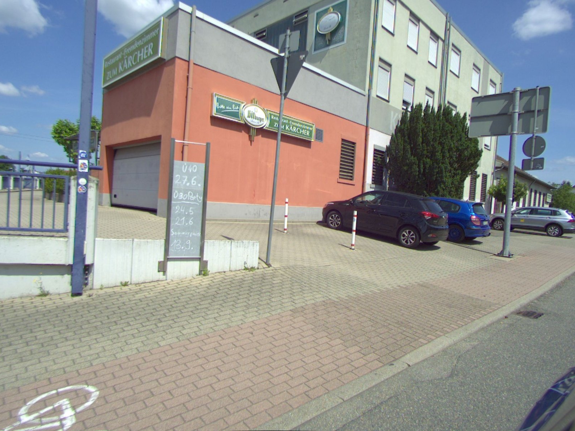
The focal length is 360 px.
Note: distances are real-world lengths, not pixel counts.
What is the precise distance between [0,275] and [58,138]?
23.5 meters

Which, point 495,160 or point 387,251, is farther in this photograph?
point 495,160

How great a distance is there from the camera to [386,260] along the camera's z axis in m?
8.00

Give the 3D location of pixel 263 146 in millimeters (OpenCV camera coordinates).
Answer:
(-751, -2077, 11152)

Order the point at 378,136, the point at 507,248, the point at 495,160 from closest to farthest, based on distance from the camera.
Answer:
1. the point at 507,248
2. the point at 378,136
3. the point at 495,160

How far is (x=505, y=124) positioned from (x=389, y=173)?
6111 mm

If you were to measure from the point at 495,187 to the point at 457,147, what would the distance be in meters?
15.1

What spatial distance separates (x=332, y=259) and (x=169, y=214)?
3.57 m

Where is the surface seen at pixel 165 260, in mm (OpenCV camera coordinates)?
(-1816, 636, 5225)

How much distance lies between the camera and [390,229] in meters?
10.6

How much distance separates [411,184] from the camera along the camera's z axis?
15.3m

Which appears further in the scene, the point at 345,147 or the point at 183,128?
the point at 345,147

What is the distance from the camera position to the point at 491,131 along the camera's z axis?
11.2 metres

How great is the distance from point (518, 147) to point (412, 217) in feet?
12.5

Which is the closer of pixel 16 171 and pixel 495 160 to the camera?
pixel 16 171

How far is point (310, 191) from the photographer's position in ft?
42.4

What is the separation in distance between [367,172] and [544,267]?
7.54 metres

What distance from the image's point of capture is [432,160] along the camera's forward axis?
14.7 m

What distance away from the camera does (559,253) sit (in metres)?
11.6

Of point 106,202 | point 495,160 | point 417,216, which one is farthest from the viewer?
point 495,160

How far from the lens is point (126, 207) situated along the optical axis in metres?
12.1

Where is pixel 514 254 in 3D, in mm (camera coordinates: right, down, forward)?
(6476, 1086, 10504)

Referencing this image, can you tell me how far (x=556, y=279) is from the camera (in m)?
7.63
